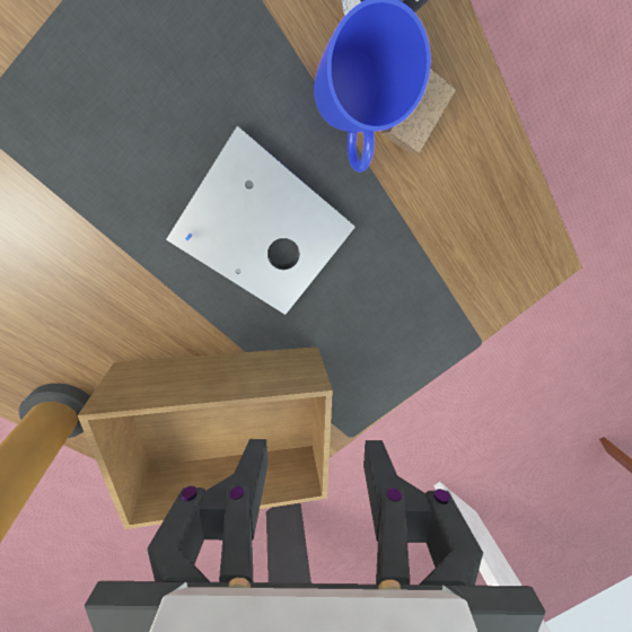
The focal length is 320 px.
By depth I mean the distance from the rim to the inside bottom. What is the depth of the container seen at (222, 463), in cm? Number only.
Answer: 10.0
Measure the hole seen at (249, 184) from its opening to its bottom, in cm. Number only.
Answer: 1.5
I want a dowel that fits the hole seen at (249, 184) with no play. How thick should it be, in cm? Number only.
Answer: 1.0
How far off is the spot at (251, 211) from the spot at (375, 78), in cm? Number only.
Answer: 20.3
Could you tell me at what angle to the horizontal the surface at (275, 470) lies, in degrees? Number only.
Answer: 90
